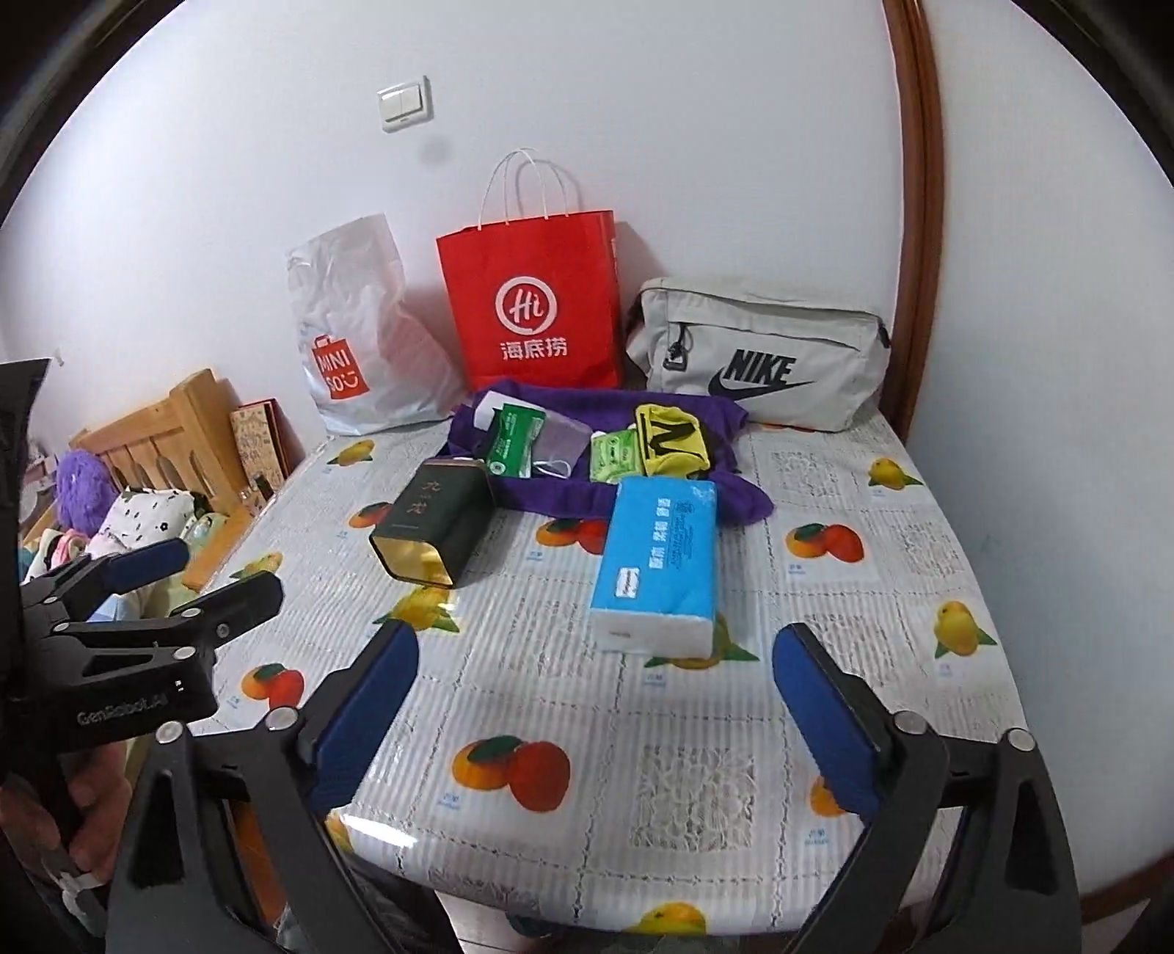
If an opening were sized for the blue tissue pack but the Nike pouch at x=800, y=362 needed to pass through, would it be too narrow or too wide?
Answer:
too narrow
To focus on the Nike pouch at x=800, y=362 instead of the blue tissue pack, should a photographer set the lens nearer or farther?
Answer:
farther
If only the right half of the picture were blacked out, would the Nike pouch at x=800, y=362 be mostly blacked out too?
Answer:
yes
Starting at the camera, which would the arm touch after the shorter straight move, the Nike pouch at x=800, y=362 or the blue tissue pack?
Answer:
the blue tissue pack
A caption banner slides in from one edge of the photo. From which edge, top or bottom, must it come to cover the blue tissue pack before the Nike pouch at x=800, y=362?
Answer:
bottom
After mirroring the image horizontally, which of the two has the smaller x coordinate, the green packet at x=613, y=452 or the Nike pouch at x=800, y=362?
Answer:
the Nike pouch
